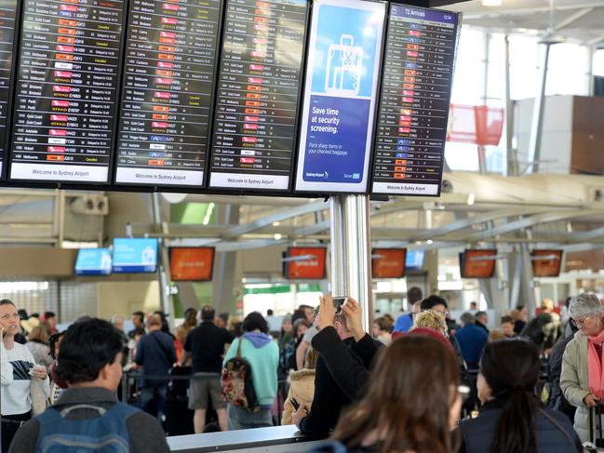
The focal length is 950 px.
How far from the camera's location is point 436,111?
5406 mm

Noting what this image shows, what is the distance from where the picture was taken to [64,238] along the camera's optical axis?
24.0 metres

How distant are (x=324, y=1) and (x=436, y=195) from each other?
1314 mm

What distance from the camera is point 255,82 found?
481 centimetres

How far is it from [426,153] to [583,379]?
1.55 m

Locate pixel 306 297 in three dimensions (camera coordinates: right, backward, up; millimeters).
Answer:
(142, -28859, -2156)

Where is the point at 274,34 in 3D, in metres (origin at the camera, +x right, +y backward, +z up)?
(-0.14, -4.82, 0.98)

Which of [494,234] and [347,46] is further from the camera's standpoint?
[494,234]

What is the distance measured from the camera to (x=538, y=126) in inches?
845

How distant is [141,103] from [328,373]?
5.29ft

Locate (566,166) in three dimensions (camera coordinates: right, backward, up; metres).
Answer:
(5.80, -20.77, 1.33)

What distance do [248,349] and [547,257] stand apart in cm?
1618

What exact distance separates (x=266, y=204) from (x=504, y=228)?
609cm

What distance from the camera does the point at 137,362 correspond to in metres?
10.6

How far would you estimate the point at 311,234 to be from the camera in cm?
2147

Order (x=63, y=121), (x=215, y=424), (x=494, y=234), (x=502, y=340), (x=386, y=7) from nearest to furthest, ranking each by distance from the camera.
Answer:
(x=502, y=340) → (x=63, y=121) → (x=386, y=7) → (x=215, y=424) → (x=494, y=234)

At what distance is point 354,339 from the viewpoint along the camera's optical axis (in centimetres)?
401

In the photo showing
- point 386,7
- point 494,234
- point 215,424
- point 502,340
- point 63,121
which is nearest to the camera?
point 502,340

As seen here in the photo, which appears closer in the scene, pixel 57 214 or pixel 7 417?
pixel 7 417

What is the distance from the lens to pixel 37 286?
78.8 feet

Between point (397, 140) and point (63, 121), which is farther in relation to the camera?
point (397, 140)

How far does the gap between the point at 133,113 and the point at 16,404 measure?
1.87 m

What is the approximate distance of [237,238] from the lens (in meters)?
20.5
